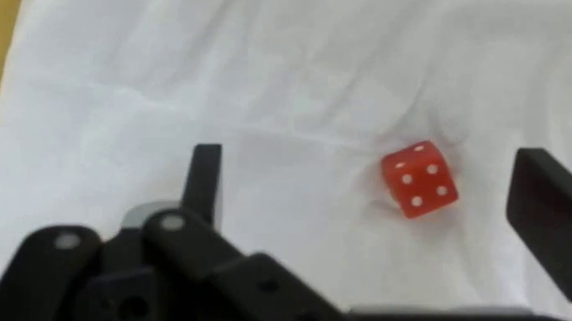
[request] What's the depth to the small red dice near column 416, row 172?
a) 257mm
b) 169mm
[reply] b
